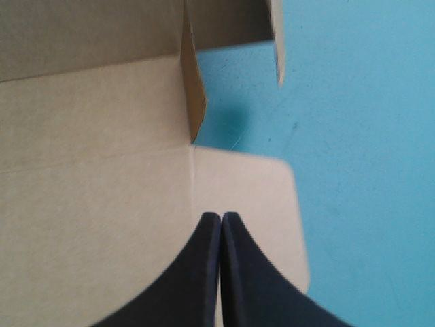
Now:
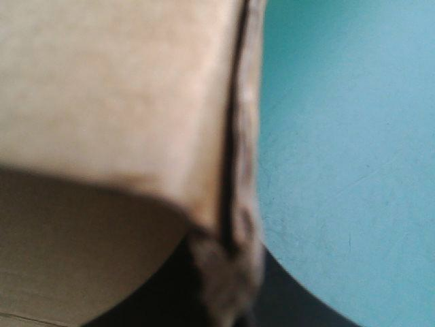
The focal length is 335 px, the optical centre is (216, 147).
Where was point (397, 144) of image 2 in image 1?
[242, 52]
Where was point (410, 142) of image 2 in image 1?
[249, 50]
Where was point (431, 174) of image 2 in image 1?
[260, 65]
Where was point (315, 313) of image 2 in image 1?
on the gripper
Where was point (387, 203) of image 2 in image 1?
[239, 83]
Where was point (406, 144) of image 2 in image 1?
[247, 51]
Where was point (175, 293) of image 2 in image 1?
on the gripper
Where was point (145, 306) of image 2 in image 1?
on the gripper
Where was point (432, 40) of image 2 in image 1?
out of view
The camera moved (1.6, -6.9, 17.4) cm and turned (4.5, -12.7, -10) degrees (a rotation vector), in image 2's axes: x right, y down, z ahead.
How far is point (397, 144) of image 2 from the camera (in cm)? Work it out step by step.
In image 1: (242, 52)
Lens distortion: small
With the camera's turn undone = (242, 52) rotated by (-4.5, 12.7, 10) degrees = (332, 89)
Shift in x = 332 - 397 = -65 px
Pixels from centre = 332 - 216 = 116 px
Depth = (focal length * move right - pixels from centre * move ahead) / shift = (335 * 1.6 - 116 * 17.4) / (-65) = (536 - 2018.4) / (-65) = -1482.4 / (-65) = 22.8 cm
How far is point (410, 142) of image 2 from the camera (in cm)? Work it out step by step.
In image 1: (249, 50)
Lens distortion: small
With the camera's turn undone = (249, 50) rotated by (-4.5, 12.7, 10) degrees = (340, 88)
Shift in x = 340 - 410 = -70 px
Pixels from centre = 340 - 216 = 124 px
Depth = (focal length * move right - pixels from centre * move ahead) / shift = (335 * 1.6 - 124 * 17.4) / (-70) = (536 - 2157.6) / (-70) = -1621.6 / (-70) = 23.2 cm
